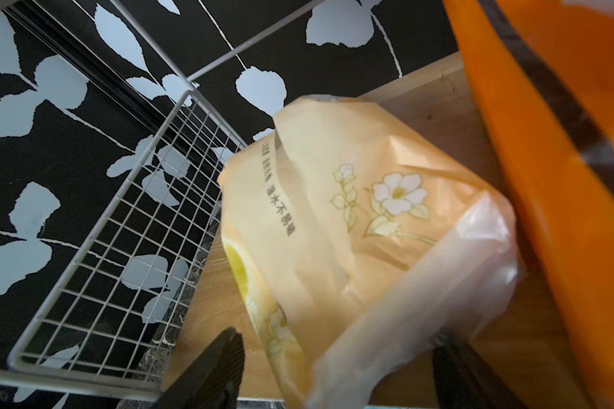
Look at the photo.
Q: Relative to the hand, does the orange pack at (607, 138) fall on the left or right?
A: right
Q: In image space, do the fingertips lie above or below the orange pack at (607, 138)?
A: below
